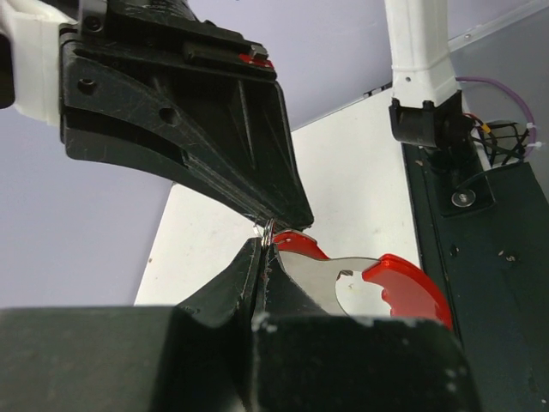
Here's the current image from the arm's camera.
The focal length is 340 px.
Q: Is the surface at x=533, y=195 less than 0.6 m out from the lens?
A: yep
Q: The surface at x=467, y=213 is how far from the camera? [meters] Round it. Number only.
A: 0.47
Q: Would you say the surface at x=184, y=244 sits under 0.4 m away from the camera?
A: nope
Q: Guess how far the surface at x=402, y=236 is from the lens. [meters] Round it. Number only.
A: 0.51
